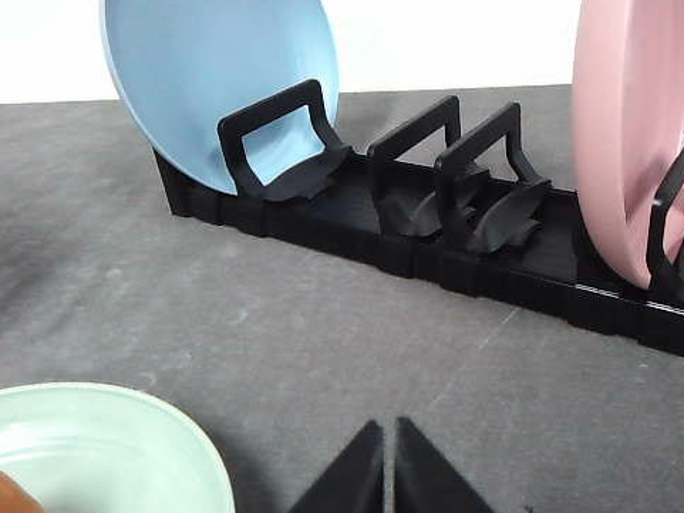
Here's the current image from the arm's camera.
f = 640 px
Q: What depth would a depth sensor at the camera report for the spot at pixel (x=646, y=273) in inches?
A: That's 11.5 inches.
Q: Can you estimate how far the rack seen at (x=488, y=232) is from the spot at pixel (x=568, y=395) in inches?
A: About 4.7 inches.
Q: How far off is the spot at pixel (x=4, y=201) from whoever took this picture in inches?
A: About 22.0 inches.
Q: Estimate how far from the lens the rack seen at (x=488, y=232) is. In inches, please.
A: That's 14.8 inches.
Q: Which one is more distant from the lens: the spot at pixel (x=150, y=341) or the spot at pixel (x=568, y=395)?
A: The spot at pixel (x=150, y=341) is the more distant one.
Q: Which has the larger depth value, the spot at pixel (x=606, y=269) or the spot at pixel (x=147, y=296)?
A: Probably the spot at pixel (x=147, y=296).
Q: Find the distance between the spot at pixel (x=46, y=456) and the spot at pixel (x=150, y=341). In inches, please.
A: I'd say 3.5 inches.
Q: At what distance from the camera does the spot at pixel (x=46, y=456) appear in inches?
A: The camera is 11.3 inches from the spot at pixel (x=46, y=456).
